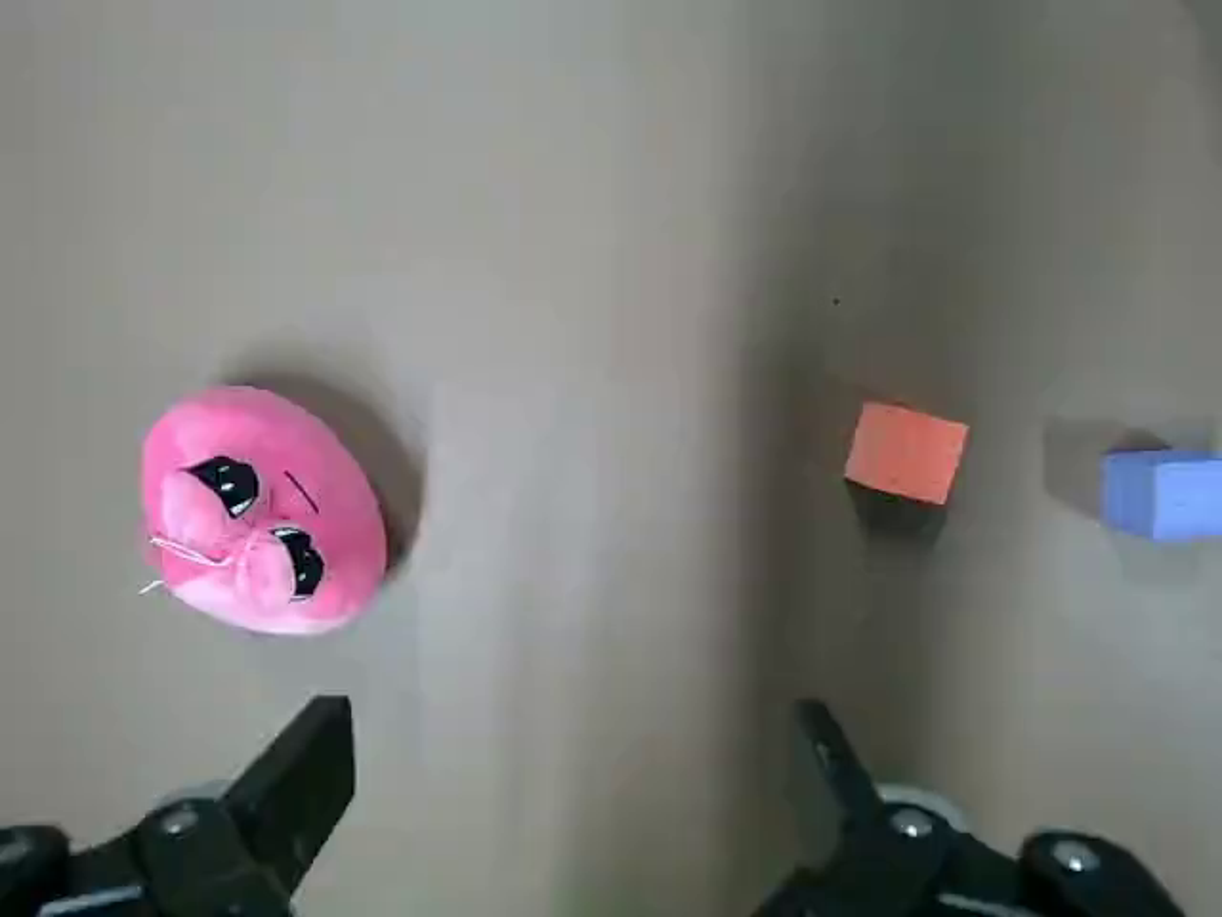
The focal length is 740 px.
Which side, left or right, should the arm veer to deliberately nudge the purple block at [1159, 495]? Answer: Right
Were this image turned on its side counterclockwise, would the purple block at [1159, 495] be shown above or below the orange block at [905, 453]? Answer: Above
